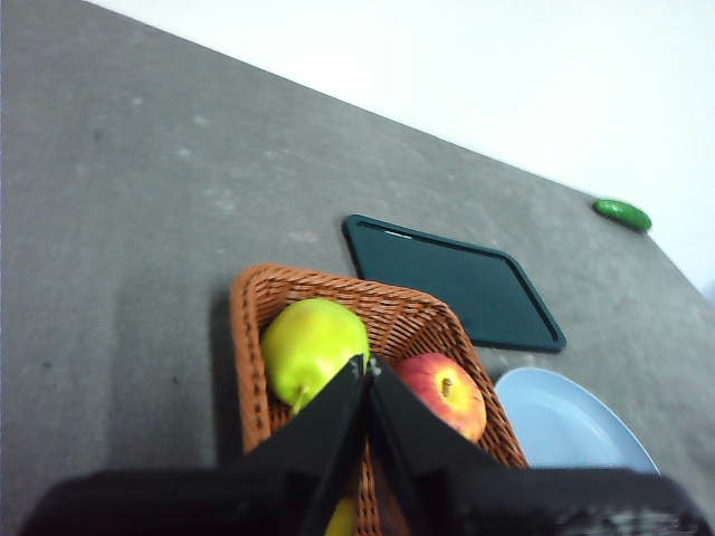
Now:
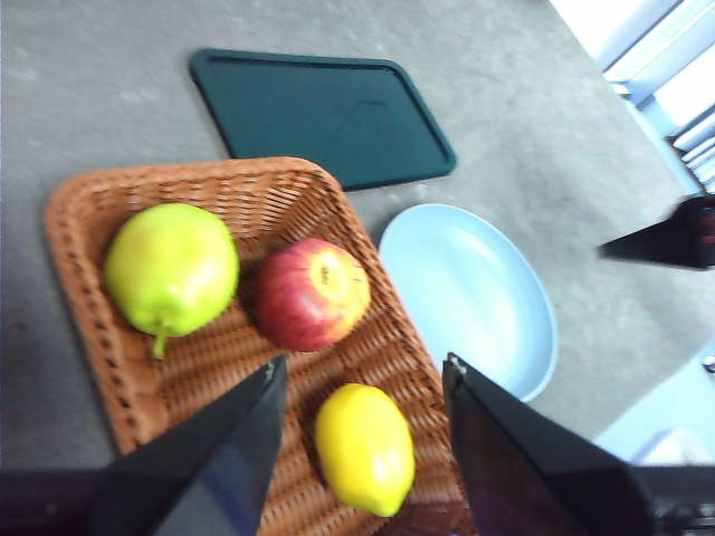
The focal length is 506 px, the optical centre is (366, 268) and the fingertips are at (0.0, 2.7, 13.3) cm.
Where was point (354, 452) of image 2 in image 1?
out of view
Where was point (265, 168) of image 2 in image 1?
[398, 294]
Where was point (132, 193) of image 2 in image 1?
[294, 289]
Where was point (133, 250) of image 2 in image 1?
[293, 322]
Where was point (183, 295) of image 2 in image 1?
[325, 367]
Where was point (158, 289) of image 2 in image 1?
[306, 356]
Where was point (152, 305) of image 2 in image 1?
[298, 369]
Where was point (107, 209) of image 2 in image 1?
[273, 297]
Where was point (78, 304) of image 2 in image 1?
[243, 355]
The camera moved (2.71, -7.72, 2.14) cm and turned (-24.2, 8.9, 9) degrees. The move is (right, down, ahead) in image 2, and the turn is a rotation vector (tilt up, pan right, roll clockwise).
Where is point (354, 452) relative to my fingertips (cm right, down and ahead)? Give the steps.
Same point in image 1: out of view, so can't triangulate
Estimated depth: about 29.6 cm
Right of the camera = (x - centre x) * depth / focal length = (354 - 366) * 29.6 / 506 = -0.7 cm
Down from the camera = (y - centre y) * depth / focal length = (452 - 268) * 29.6 / 506 = 10.8 cm
Offset = (right, down, depth) - fingertips = (-0.7, 10.8, 29.6) - (0.0, 2.7, 13.3) = (-0.7, 8.1, 16.3) cm
Between the fingers? no
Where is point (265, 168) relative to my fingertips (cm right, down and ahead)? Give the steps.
Same point in image 1: (398, 294)
Lens distortion: small
With the camera's turn undone = (398, 294) rotated by (24.2, -8.9, -9) degrees = (304, 72)
Shift in y = 72 - 168 = -96 px
Pixels from centre = 72 - 268 = -196 px
Depth = (focal length * move down - pixels from centre * move ahead) / shift = (506 * (-7.72) - (-196) * 2.14) / (-96) = (-3906.32 - (-419.44)) / (-96) = -3486.88 / (-96) = 36.3 cm
Right of the camera = (x - centre x) * depth / focal length = (265 - 366) * 36.3 / 506 = -7.2 cm
Down from the camera = (y - centre y) * depth / focal length = (168 - 268) * 36.3 / 506 = -7.2 cm
Offset = (right, down, depth) - fingertips = (-7.2, -7.2, 36.3) - (0.0, 2.7, 13.3) = (-7.2, -9.9, 23.0) cm
Between the fingers? no
